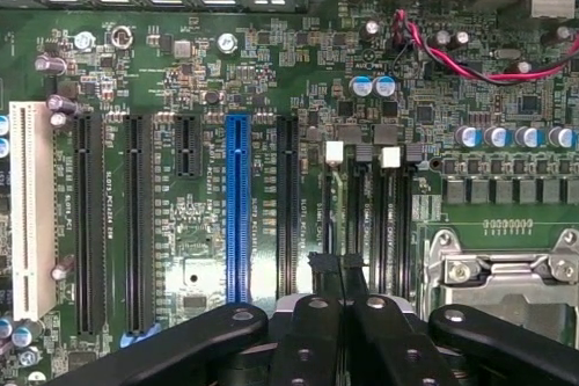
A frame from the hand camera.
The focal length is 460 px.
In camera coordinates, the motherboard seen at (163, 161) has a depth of 191 mm.
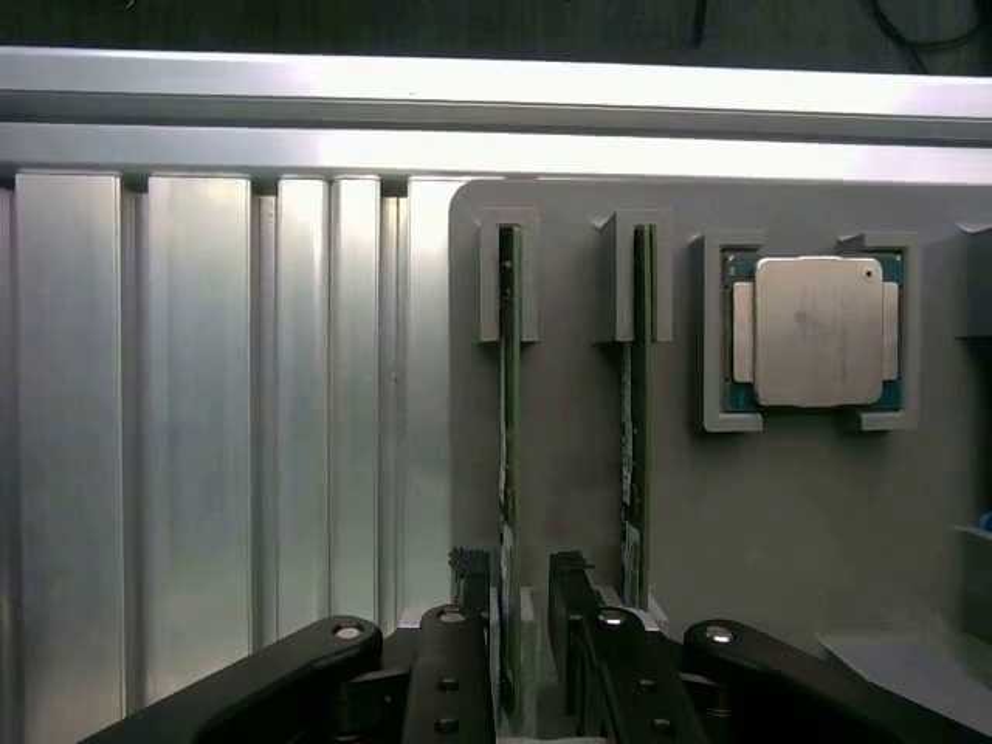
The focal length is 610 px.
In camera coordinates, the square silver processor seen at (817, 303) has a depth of 173 mm.
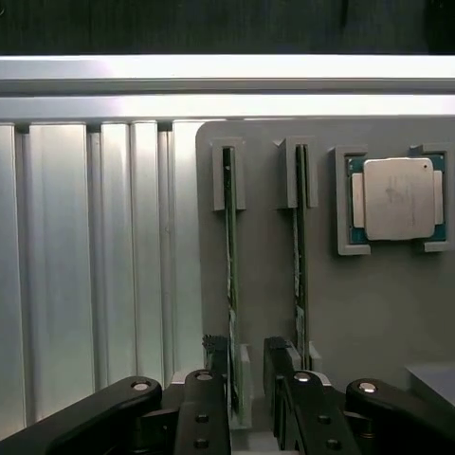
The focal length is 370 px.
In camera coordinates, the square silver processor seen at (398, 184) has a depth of 195 mm.
